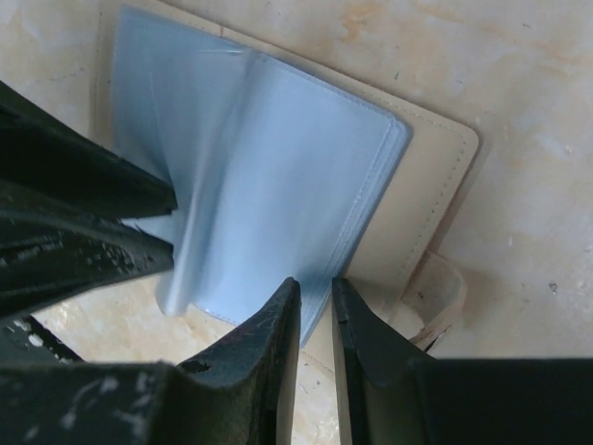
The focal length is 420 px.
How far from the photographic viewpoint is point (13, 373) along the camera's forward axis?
0.035 m

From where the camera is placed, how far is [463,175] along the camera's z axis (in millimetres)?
127

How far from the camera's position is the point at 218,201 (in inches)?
6.63

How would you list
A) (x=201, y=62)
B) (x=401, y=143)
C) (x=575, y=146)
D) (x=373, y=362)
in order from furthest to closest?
(x=201, y=62) > (x=401, y=143) > (x=575, y=146) > (x=373, y=362)

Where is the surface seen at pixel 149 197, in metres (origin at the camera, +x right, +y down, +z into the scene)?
(-0.058, -0.010, 0.172)

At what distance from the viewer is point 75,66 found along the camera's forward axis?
0.205 m

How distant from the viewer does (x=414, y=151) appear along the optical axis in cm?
13.3

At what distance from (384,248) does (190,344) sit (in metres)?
0.108

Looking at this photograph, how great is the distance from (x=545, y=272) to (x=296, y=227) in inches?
3.27

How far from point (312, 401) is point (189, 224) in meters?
0.088

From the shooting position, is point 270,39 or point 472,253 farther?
point 270,39

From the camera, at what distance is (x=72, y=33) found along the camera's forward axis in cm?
20.3

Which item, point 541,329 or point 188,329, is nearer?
point 541,329

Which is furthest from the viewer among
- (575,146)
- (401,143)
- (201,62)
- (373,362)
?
(201,62)

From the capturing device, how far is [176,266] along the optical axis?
0.186 metres

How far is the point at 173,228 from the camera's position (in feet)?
0.600

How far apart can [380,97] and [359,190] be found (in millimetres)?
31

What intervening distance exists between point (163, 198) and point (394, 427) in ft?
0.483

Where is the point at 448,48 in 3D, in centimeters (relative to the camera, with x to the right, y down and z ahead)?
(4.6, -5.3, 12.4)

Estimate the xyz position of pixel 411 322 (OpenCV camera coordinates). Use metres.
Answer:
(0.040, 0.035, 0.142)

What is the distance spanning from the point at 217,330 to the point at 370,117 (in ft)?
0.375

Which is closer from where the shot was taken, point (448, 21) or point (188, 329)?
point (448, 21)

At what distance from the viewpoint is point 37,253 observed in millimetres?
136
